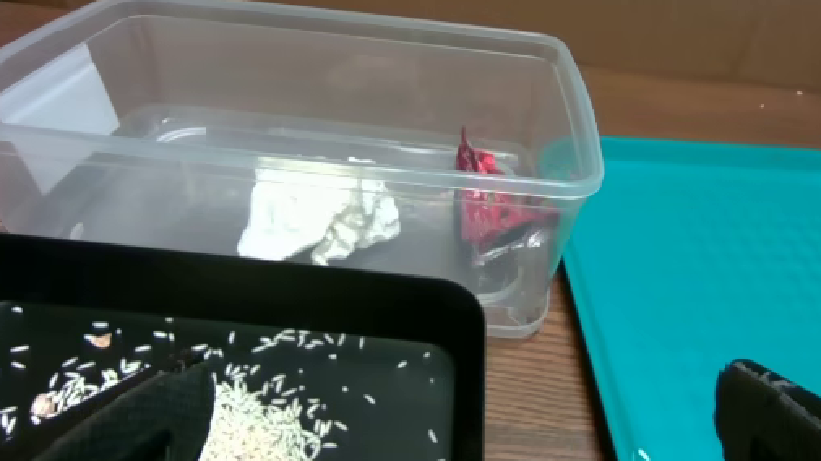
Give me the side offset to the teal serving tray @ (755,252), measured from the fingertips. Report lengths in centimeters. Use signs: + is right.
20.4

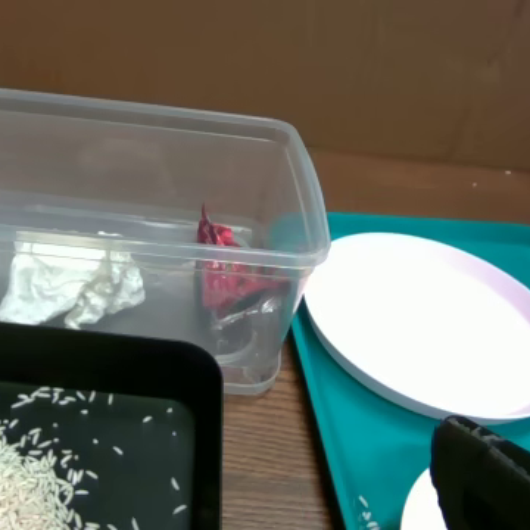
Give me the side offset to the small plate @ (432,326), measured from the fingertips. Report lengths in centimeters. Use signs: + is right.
16.7

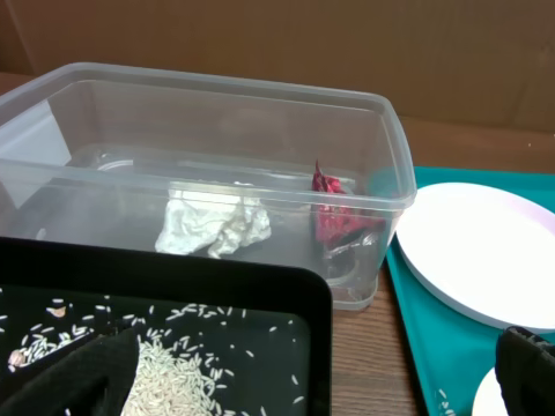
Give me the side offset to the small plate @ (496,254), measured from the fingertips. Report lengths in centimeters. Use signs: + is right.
16.8

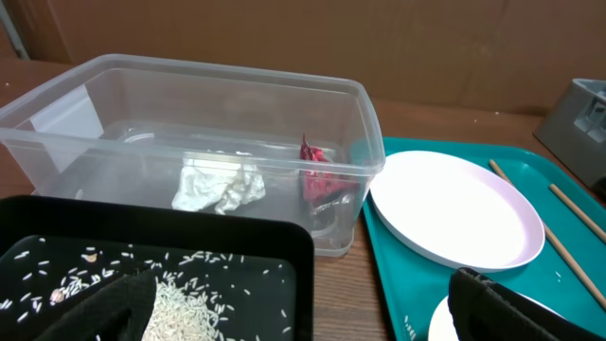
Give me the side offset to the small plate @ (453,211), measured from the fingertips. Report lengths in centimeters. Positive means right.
17.2

